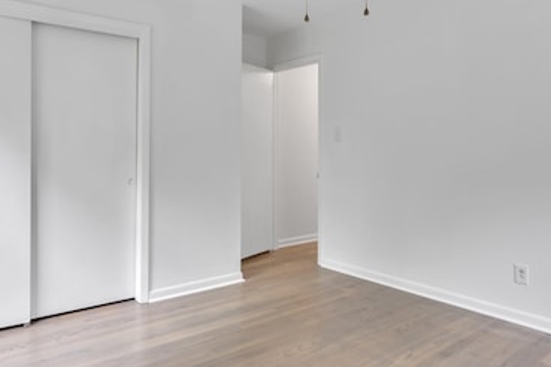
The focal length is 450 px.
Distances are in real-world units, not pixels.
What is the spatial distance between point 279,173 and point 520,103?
2.78 m

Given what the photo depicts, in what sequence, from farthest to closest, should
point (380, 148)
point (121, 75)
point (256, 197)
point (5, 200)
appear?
point (256, 197), point (380, 148), point (121, 75), point (5, 200)

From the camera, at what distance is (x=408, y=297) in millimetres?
3501

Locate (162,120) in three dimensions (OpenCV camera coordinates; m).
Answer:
(-0.86, -0.48, 3.37)

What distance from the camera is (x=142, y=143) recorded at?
129 inches

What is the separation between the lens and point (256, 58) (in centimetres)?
481

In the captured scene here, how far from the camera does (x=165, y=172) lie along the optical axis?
3400mm

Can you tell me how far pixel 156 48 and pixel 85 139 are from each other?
0.85m

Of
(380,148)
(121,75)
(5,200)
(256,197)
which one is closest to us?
(5,200)

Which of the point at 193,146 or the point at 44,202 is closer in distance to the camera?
the point at 44,202

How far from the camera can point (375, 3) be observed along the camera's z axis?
147 inches

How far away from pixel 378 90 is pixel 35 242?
9.33 ft

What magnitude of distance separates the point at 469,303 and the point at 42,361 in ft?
9.05

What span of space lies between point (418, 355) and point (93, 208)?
2.29 m

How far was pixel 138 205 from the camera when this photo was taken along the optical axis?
3313 millimetres

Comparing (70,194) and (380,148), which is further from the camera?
(380,148)

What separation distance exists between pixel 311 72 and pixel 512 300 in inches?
136

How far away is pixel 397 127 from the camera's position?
3668mm

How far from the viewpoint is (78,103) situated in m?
3.03

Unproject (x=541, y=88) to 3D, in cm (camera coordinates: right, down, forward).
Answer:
(165, -59, 284)

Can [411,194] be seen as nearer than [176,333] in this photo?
No

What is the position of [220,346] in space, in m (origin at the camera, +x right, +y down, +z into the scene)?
(-0.32, 0.94, 2.60)

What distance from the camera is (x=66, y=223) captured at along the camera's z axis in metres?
3.02
